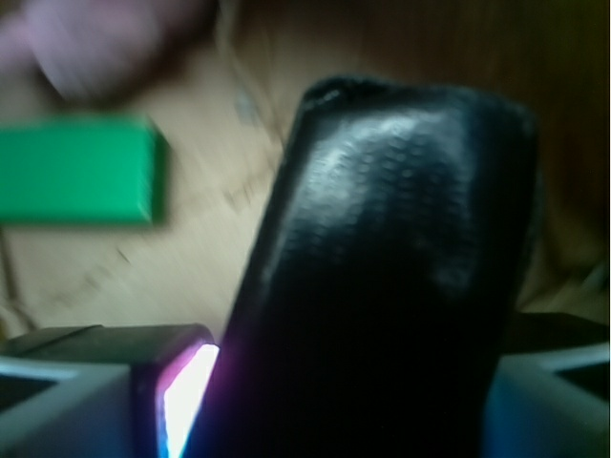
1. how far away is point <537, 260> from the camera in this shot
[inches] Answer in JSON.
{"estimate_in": 3.9}
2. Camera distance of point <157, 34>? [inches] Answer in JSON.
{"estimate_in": 3.5}
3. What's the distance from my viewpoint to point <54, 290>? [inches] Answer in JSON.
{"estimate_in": 4.0}
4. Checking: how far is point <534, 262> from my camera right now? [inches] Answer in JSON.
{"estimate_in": 3.9}
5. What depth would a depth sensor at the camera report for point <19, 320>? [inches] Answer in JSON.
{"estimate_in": 3.9}
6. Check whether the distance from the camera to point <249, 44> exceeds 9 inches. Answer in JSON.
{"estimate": false}
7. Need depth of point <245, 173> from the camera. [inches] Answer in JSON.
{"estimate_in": 4.2}
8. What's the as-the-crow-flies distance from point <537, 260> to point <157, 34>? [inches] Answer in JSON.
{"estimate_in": 5.5}
